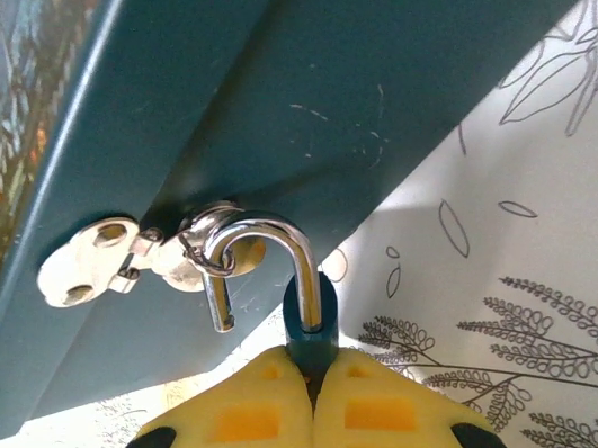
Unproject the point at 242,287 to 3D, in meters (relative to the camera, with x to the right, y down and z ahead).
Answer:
(-0.014, 0.016, 0.110)

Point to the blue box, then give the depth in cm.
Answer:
[283,72], 6.0 cm

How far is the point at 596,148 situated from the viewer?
0.075 meters

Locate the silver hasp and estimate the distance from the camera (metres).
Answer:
(103, 258), 0.066 metres

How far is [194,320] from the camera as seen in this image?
11.3 centimetres

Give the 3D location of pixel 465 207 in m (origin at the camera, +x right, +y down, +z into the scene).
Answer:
(0.035, -0.003, 0.092)

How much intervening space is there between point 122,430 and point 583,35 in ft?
0.754

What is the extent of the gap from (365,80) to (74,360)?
0.085 metres

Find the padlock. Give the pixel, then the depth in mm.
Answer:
(312, 319), 83 mm

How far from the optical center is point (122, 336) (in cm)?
10.0

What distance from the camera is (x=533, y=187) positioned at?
0.083 m

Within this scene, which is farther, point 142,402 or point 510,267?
point 142,402

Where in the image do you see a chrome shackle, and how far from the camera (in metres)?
(271, 232), 0.073 metres

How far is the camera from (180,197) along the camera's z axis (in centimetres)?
7.0

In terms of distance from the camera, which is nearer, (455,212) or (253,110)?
(253,110)

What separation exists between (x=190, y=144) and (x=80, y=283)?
1.09 inches

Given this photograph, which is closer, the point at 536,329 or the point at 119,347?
the point at 536,329

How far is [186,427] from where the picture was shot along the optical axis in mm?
65

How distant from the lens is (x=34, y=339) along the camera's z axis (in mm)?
76

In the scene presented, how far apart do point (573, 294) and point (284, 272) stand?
65 millimetres

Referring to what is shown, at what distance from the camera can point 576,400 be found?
0.254ft
